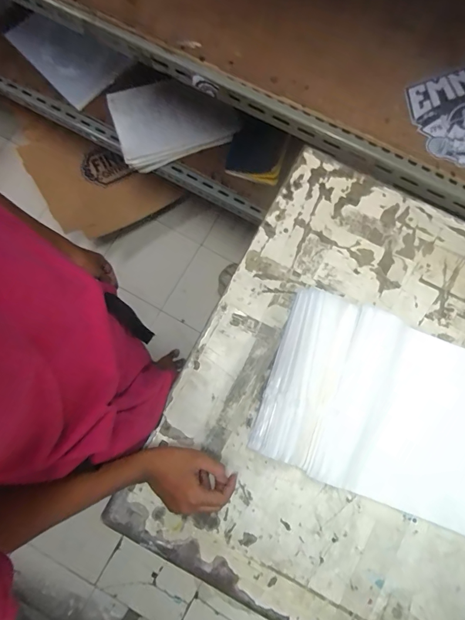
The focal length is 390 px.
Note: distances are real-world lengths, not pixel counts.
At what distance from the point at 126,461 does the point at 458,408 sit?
1.639 feet

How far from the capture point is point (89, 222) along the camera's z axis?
1433mm

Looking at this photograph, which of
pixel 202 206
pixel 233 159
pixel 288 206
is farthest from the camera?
pixel 202 206

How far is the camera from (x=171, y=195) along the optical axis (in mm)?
1505

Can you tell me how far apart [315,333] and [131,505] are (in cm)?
38.1

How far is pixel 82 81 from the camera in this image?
1159 mm

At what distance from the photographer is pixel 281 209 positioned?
2.262ft

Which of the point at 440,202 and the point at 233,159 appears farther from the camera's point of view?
the point at 233,159

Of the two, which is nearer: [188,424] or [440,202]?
[188,424]

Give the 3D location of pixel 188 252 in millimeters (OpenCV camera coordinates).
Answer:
(-175, -225, 1535)

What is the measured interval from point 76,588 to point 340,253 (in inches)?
52.70

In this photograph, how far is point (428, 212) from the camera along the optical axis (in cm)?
70.3

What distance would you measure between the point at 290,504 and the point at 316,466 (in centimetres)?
9.5

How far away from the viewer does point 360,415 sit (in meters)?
0.565

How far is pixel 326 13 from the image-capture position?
0.746 metres

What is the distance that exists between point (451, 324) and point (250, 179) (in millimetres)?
650

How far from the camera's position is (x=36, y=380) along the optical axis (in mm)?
310

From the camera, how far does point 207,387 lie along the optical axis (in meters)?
0.619

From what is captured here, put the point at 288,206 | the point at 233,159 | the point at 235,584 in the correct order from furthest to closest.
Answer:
1. the point at 233,159
2. the point at 288,206
3. the point at 235,584

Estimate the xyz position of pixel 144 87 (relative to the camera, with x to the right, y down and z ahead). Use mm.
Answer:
(-251, -629, 1121)

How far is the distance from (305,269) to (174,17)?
50.2 cm

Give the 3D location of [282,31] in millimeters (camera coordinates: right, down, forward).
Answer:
(87, -490, 710)

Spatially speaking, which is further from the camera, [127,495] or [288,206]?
[288,206]
